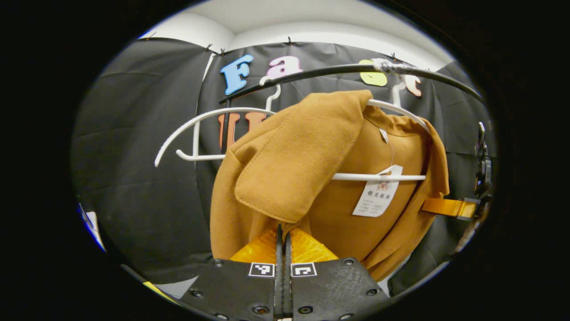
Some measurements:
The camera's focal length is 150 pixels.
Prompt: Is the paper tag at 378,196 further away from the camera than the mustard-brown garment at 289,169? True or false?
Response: True

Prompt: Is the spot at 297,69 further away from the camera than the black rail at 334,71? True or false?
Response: True

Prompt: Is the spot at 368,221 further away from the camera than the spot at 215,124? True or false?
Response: False

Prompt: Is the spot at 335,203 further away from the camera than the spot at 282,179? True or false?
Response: True

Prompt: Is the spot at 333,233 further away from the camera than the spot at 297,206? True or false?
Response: True

